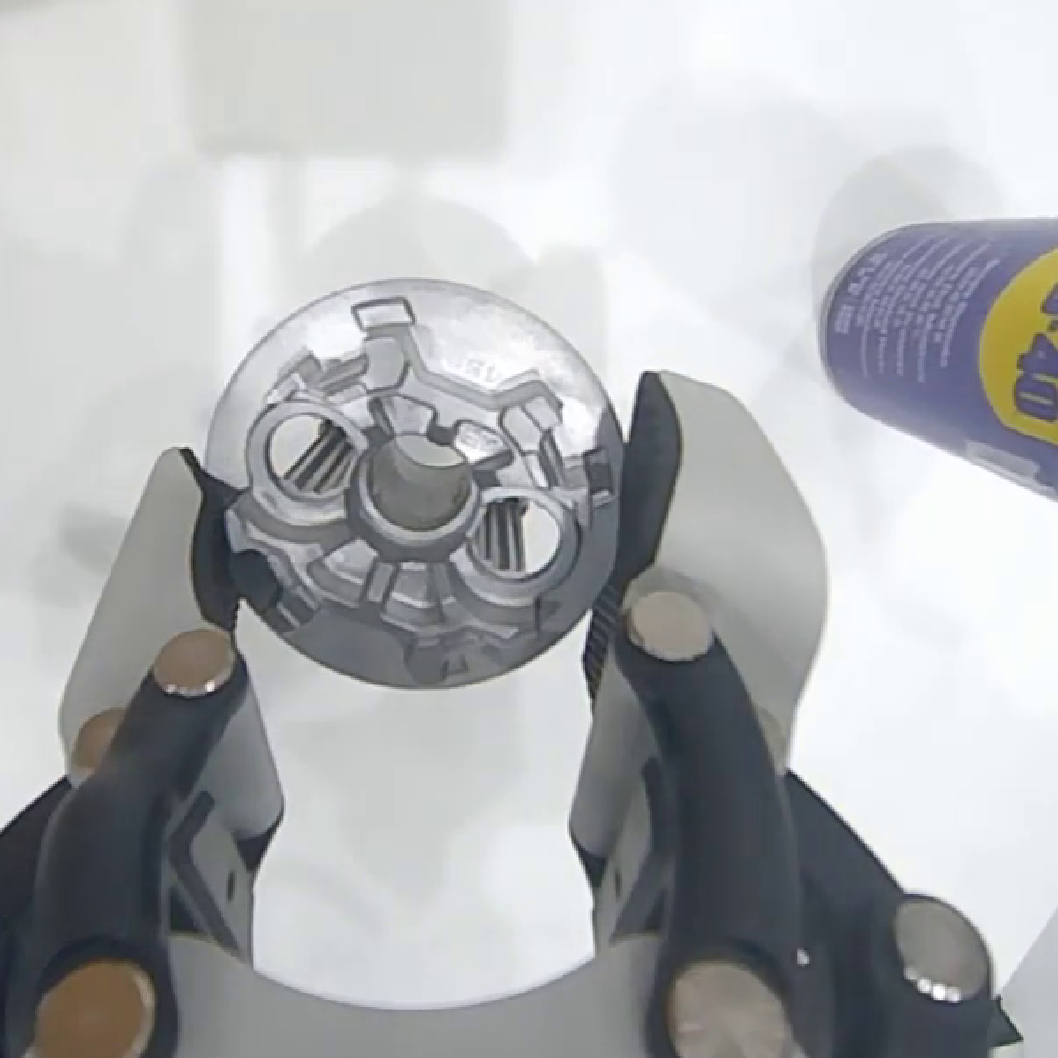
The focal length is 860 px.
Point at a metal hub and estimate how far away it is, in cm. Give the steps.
Pixel: (407, 553)
Endpoints: (366, 285), (474, 684)
Size in pixels = sqrt((474 - 366)^2 + (684 - 285)^2) = 413 px
Actual size ≈ 5.6 cm
Distance from the camera = focal length * actual size / size in pixels = 860 * 5.6 / 413 = 11.7 cm
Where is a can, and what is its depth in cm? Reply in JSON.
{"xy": [1044, 375], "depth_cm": 11.6}
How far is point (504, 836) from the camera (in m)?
0.23
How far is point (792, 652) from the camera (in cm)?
9.3
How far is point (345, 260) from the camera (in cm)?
19.6
